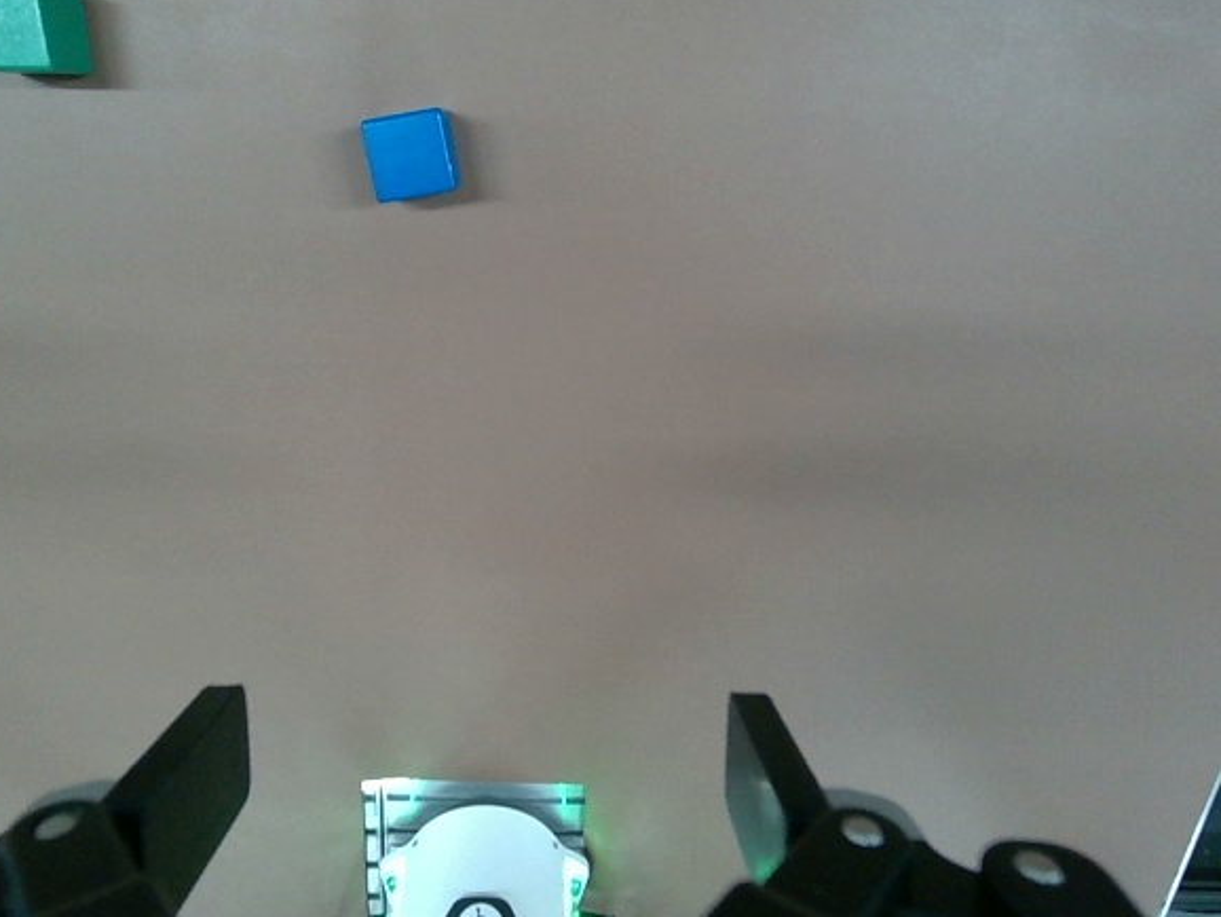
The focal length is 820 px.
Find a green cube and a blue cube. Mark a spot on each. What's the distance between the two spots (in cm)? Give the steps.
Green cube: at (22, 24), depth ≈ 46.7 cm
Blue cube: at (410, 146), depth ≈ 49.7 cm
Gap in the image plane ≈ 22.8 cm
Depth gap = 49.7 − 46.7 = 3.0 cm
Straight-line distance = √(gap in the image plane² + depth gap²) = √(22.8² + 3.0²) = 23.0 cm
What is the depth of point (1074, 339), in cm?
59.4
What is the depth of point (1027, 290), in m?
0.581
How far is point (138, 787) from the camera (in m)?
0.115
